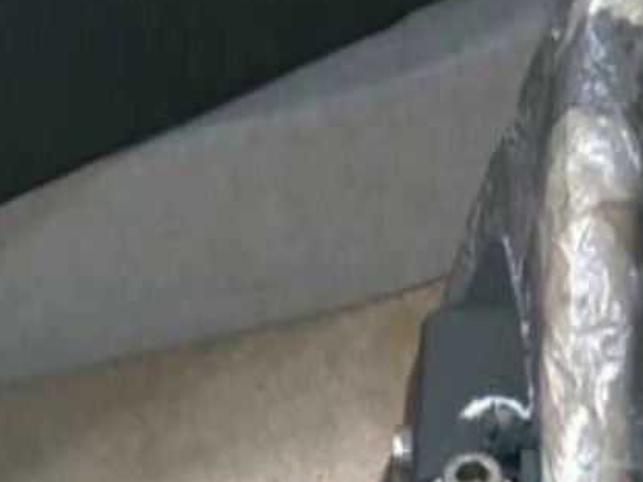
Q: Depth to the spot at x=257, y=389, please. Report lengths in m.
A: Roughly 0.564 m.
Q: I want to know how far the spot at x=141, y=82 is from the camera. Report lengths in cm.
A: Roughly 44.4 cm.
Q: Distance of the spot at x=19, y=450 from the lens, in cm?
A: Roughly 57.9 cm.
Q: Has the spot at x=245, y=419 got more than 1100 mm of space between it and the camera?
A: No.
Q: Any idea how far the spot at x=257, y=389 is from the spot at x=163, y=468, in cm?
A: Roughly 7.7 cm.
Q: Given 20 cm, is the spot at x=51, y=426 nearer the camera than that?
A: No.
